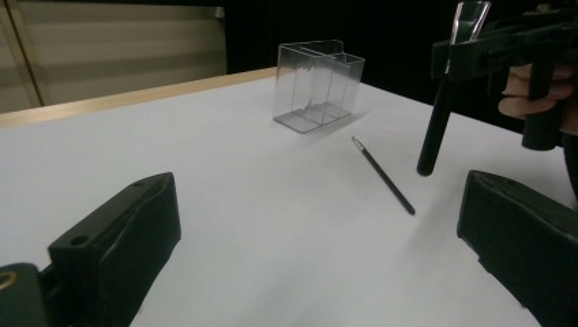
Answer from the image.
Along the viewing direction, how far away is the spot at <544, 19>, in m? Just the number.
=> 0.222
which is deeper the spot at <304, 164> or the spot at <481, 91>
=> spot at <481, 91>
So how far away from us is the spot at <138, 271> in this picture, in m? Just the number.
=> 0.069
From the camera, how far is the spot at <263, 255>, in m? Just the number.
=> 0.215
What's the depth to the spot at <394, 153>, in m? Just the number.
=> 0.375
How far is the spot at <138, 271> to the spot at <481, 91>, in m? Just the number.
=> 0.827
In three-dimensional space, how far apart are the spot at <394, 153> and the spot at <304, 164>, in m? Just the number.
=> 0.127
